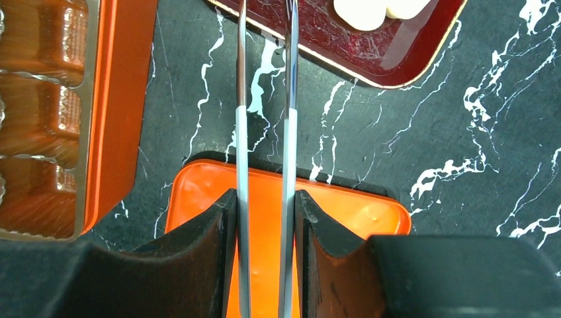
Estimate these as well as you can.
Best lateral move for the gripper to clear the orange compartmented box at [77, 42]: right.
As viewed by the camera, the gripper fingers sit, relative to the dark red tray at [384, 55], on the left.
